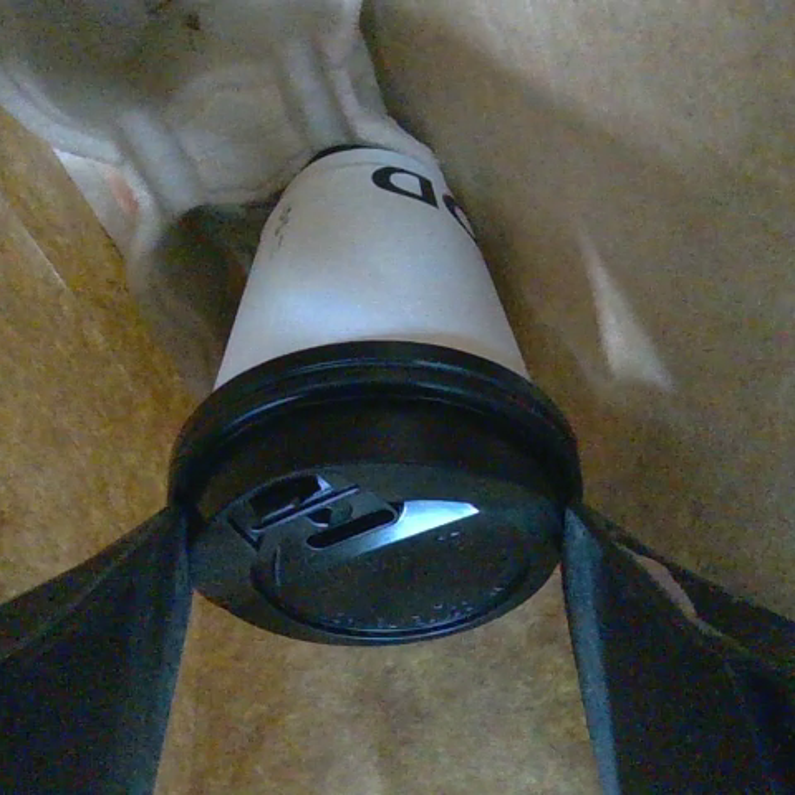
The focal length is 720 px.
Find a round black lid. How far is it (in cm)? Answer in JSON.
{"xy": [375, 459], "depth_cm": 11.5}
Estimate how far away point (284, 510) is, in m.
0.12
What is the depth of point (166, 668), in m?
0.11
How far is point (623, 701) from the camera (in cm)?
9.9
